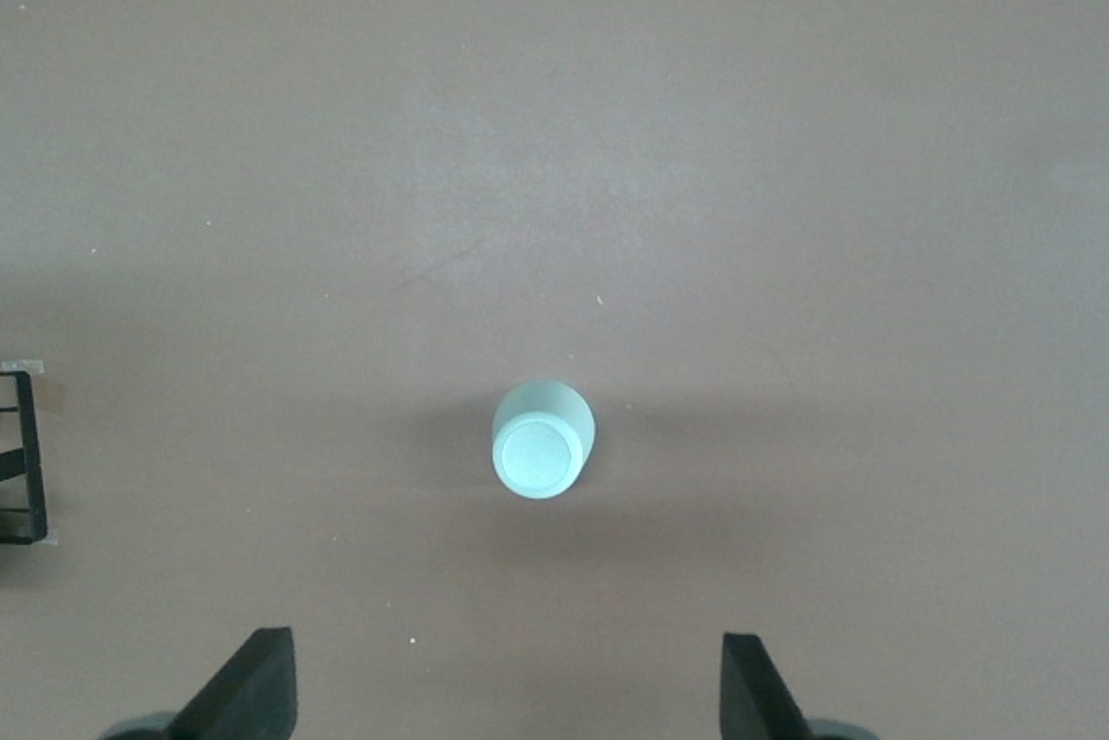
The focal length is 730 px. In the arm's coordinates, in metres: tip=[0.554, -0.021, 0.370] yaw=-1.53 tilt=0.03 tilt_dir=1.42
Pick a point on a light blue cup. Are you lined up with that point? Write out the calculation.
Light blue cup: pixel (544, 428)
Where the gripper would land: (555, 429)
Gap right in the picture ≈ -0.007 m
Gap up in the picture ≈ 0.002 m
Picture right, in the arm's axes = (cos(yaw), sin(yaw)) = (cos(-1.53), sin(-1.53)) = (0.041, -0.999)
Picture up, in the arm's axes = (-sin(yaw), cos(yaw)) = (0.999, 0.041)
Move = gap right * picture right + gap up * picture up = -0.007 * (0.041, -0.999) + 0.002 * (0.999, 0.041) = (0.002, 0.007) m
Goal = tip + move = (0.554, -0.021) + (0.002, 0.007) = (0.556, -0.014) m
Distance to move = sqrt(0.002^2 + 0.007^2) = 0.007 m
Lined up (within 0.02 m)? 0.007 < 0.02, so yes
